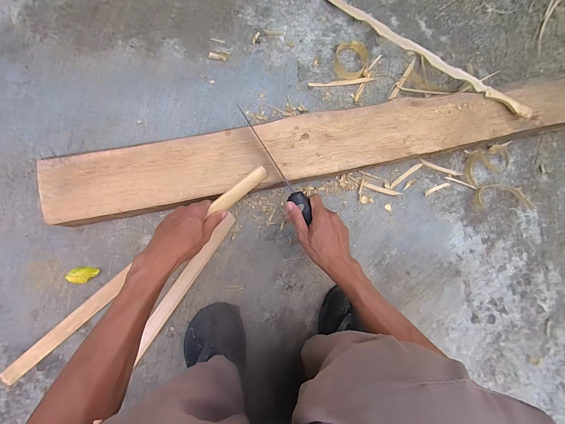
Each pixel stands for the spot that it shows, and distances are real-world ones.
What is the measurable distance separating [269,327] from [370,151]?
1.292 ft

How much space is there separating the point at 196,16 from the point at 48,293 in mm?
610

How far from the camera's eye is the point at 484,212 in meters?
0.59

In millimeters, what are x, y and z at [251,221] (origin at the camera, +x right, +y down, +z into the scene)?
(-62, 19, 537)

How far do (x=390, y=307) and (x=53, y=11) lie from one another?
0.81 metres

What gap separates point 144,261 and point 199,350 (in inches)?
8.91

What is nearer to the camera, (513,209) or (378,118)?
(378,118)

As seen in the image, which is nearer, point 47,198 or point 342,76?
point 47,198

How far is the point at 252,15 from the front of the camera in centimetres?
56.6

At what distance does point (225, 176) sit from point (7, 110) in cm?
43.2

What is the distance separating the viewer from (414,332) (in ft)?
1.14

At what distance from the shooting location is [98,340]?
0.928 feet

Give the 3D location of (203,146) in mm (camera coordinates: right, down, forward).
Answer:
(-143, -120, 490)

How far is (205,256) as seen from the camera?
52.1 centimetres

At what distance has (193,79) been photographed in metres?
0.55

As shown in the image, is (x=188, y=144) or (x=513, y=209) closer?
(x=188, y=144)

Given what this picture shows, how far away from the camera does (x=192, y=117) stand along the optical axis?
542 millimetres

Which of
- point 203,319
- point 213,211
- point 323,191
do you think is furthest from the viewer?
point 323,191

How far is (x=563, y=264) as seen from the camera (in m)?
0.60

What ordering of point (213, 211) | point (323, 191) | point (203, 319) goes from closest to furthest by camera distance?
point (213, 211) < point (203, 319) < point (323, 191)

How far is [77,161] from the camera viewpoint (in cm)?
46.0

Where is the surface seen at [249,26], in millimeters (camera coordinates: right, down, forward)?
(-70, -390, 564)

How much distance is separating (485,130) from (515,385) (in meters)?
0.53
